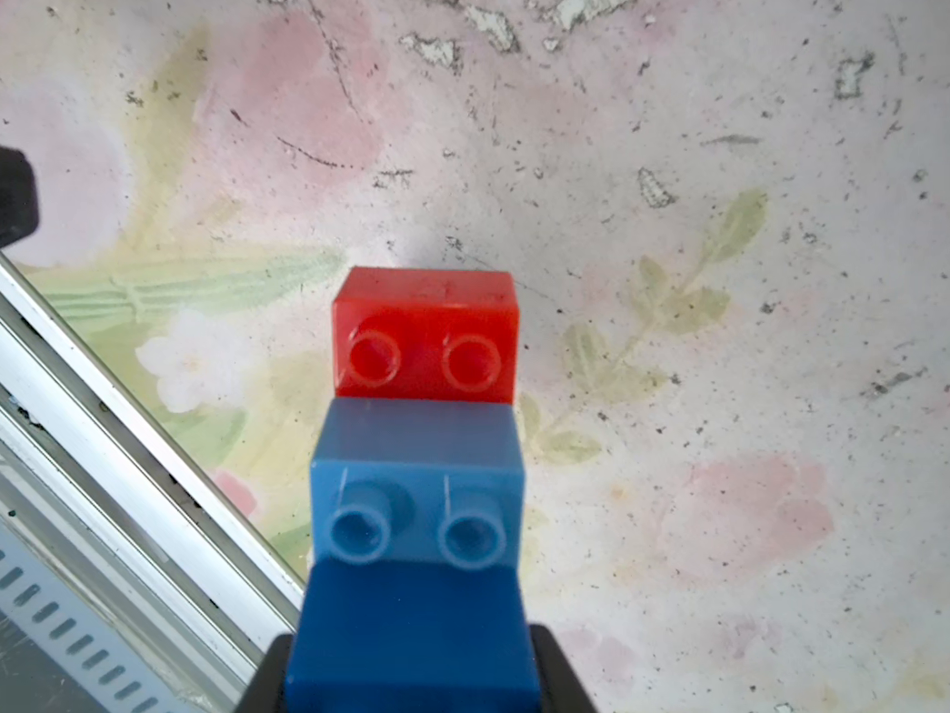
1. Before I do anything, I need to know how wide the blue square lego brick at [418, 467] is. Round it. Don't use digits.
three centimetres
